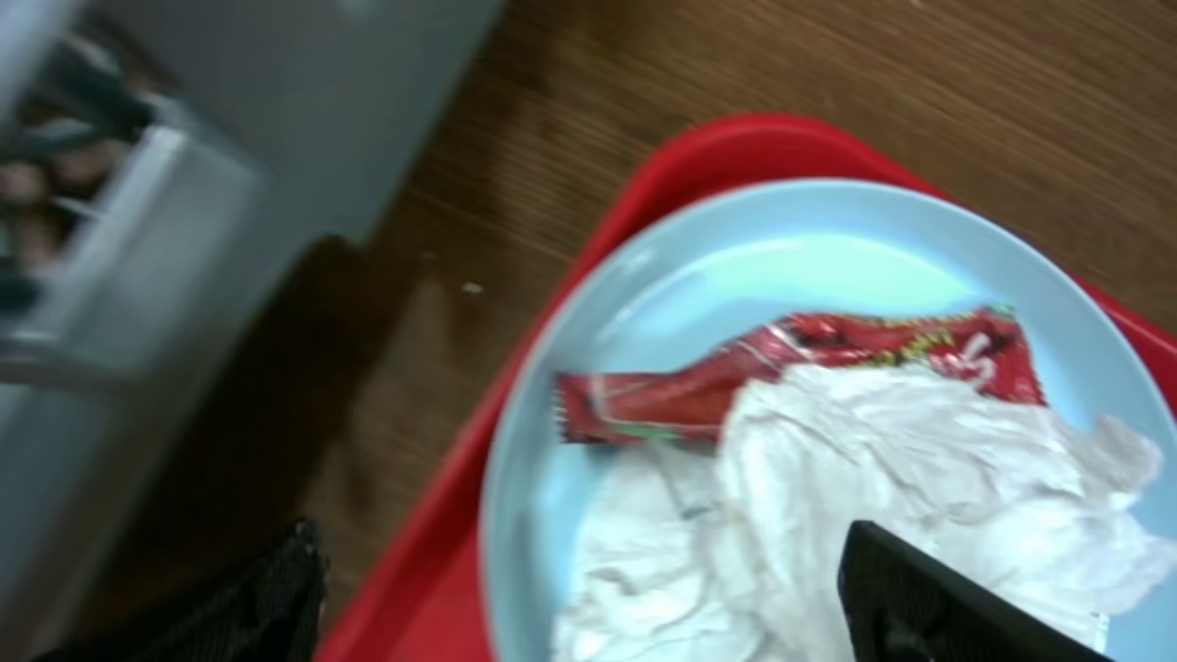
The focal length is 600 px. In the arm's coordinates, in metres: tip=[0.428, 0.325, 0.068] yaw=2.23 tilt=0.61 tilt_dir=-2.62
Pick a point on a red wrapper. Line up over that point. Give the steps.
Red wrapper: pixel (631, 407)
Spot straight below the gripper: (558, 500)
Gap right in the image ≈ 0.020 m
Gap up in the image ≈ 0.025 m
Image right, in the arm's axes = (cos(yaw), sin(yaw)) = (cos(2.23), sin(2.23)) = (-0.612, 0.790)
Image up, in the arm's axes = (-sin(yaw), cos(yaw)) = (-0.790, -0.612)
Move = gap right · image right + gap up · image up = 0.020 · (-0.612, 0.790) + 0.025 · (-0.790, -0.612) = (-0.032, 0.001) m
Goal = tip + move = (0.428, 0.325) + (-0.032, 0.001) = (0.396, 0.326) m
Distance to move = √((-0.032)² + 0.001²) = 0.032 m
Lined up to begin with (within 0.02 m)? 0.032 ≥ 0.02, so no
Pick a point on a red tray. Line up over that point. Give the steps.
Red tray: pixel (411, 618)
Spot straight below the gripper: (558, 500)
Gap right in the image ≈ -0.039 m
Gap up in the image ≈ -0.032 m
Image right, in the arm's axes = (cos(yaw), sin(yaw)) = (cos(2.23), sin(2.23)) = (-0.612, 0.790)
Image up, in the arm's axes = (-sin(yaw), cos(yaw)) = (-0.790, -0.612)
Move = gap right · image right + gap up · image up = -0.039 · (-0.612, 0.790) + (-0.032) · (-0.790, -0.612) = (0.049, -0.011) m
Goal = tip + move = (0.428, 0.325) + (0.049, -0.011) = (0.477, 0.314) m
Distance to move = √(0.049² + (-0.011)²) = 0.050 m
Lined up to begin with (within 0.02 m)? 0.050 ≥ 0.02, so no
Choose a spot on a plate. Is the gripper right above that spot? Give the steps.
Plate: pixel (802, 245)
Spot straight below the gripper: (558, 500)
Gap right in the image ≈ 0.073 m
Gap up in the image ≈ 0.074 m
Image right, in the arm's axes = (cos(yaw), sin(yaw)) = (cos(2.23), sin(2.23)) = (-0.612, 0.790)
Image up, in the arm's axes = (-sin(yaw), cos(yaw)) = (-0.790, -0.612)
Move = gap right · image right + gap up · image up = 0.073 · (-0.612, 0.790) + 0.074 · (-0.790, -0.612) = (-0.103, 0.012) m
Goal = tip + move = (0.428, 0.325) + (-0.103, 0.012) = (0.325, 0.337) m
Distance to move = √((-0.103)² + 0.012²) = 0.104 m
Lined up (within 0.02 m)? 0.104 ≥ 0.02, so no
